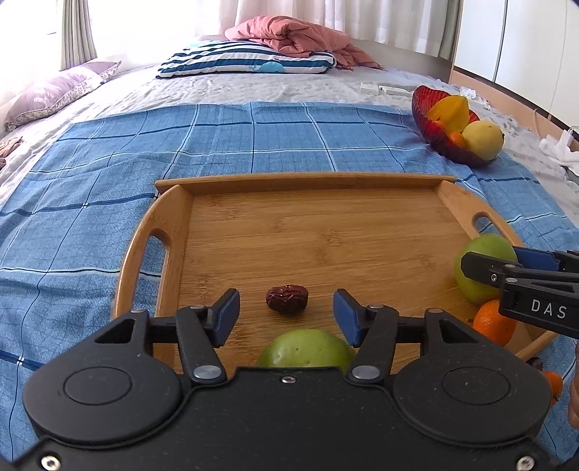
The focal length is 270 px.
Query: Can I get the width of the dried red date seen at column 287, row 299 (inches)?
Result: 1.1
Query: Can you estimate how far the pink blanket seen at column 290, row 36 is from the green fruit seen at column 308, row 350 (inches)?
Result: 42.6
Query: Estimate how far the starfruit seen at column 451, row 112 lies from the yellow fruit seen at column 483, row 140 in the physical scene. I need it in inches.
Result: 3.5
